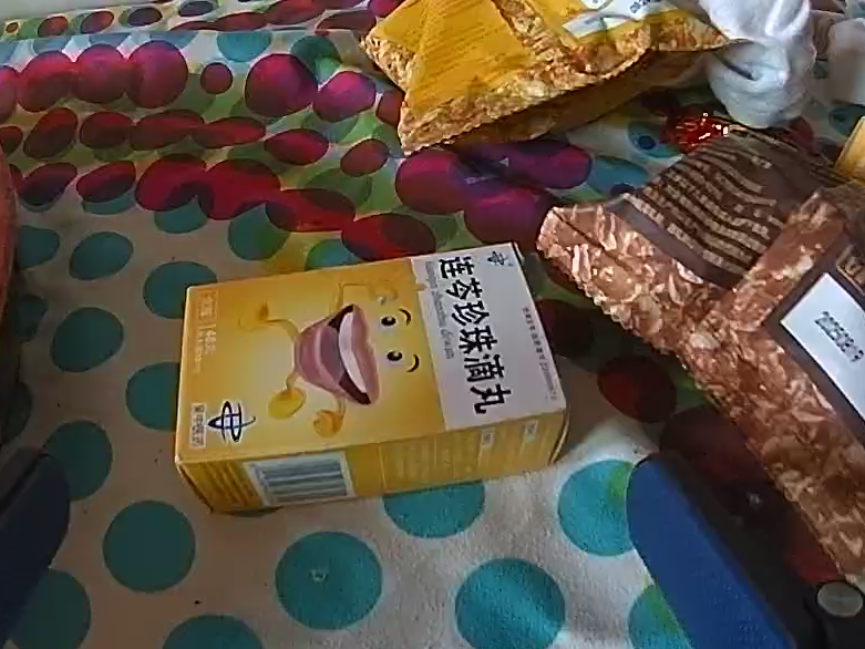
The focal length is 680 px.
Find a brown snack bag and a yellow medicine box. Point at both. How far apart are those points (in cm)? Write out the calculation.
Brown snack bag: at (754, 263), depth: about 13.0 cm
Yellow medicine box: at (367, 378), depth: about 14.9 cm
Difference across the image: about 8.9 cm
Depth difference = 14.9 - 13.0 = 1.9 cm
Straight-line distance = sqrt(difference across the image^2 + depth difference^2) = sqrt(8.9^2 + 1.9^2) = 9.1 cm
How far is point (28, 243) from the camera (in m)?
0.238
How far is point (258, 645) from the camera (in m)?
0.134
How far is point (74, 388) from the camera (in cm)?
18.9
